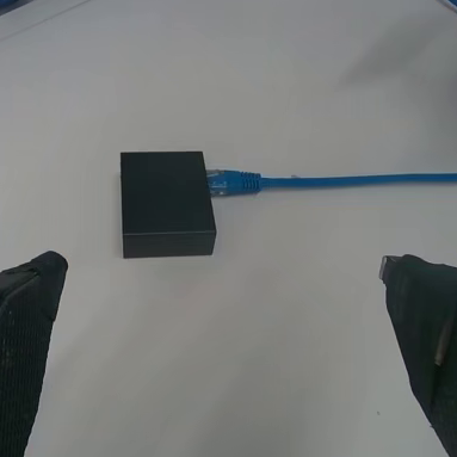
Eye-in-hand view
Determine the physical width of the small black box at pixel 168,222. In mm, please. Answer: Something like 42 mm.
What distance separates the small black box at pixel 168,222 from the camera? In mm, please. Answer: The depth is 217 mm.
